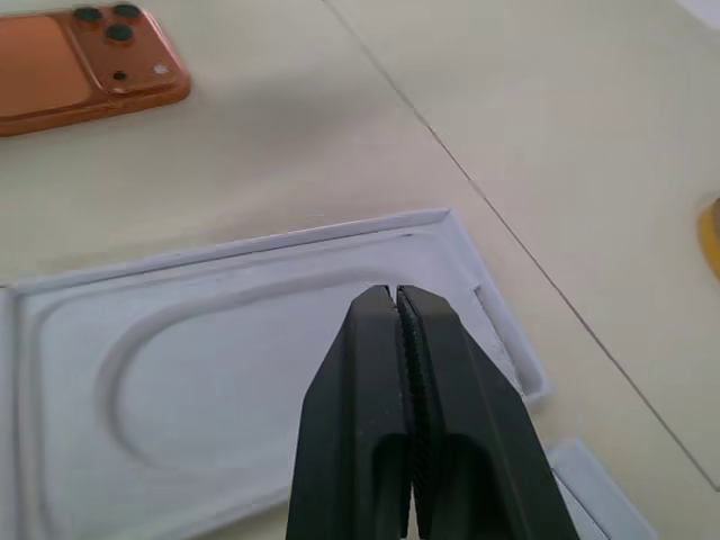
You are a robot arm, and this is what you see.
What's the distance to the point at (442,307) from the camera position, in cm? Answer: about 8.1 centimetres
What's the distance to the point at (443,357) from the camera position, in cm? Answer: about 6.8 centimetres
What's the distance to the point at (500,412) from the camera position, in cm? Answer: about 6.2 centimetres
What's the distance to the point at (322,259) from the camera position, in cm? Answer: about 20.0 centimetres
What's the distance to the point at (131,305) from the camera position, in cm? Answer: about 17.2 centimetres
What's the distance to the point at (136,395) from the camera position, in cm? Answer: about 15.6 centimetres
